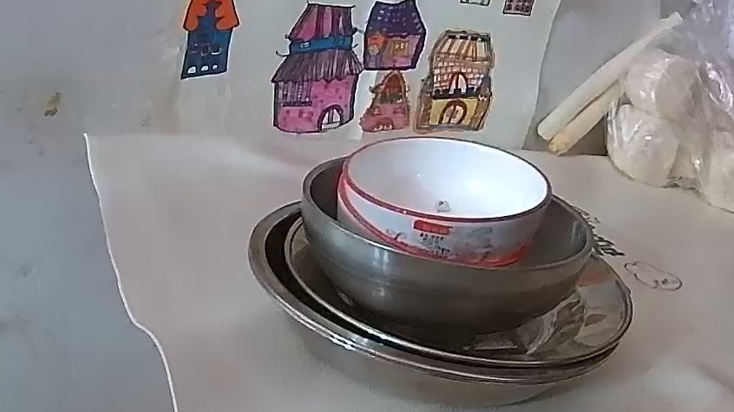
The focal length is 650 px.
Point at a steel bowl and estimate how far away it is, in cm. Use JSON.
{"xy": [459, 299], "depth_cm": 23.6}
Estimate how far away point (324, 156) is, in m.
0.509
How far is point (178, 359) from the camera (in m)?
0.234
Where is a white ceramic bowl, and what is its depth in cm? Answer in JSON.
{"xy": [459, 178], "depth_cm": 28.8}
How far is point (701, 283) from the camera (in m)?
0.418
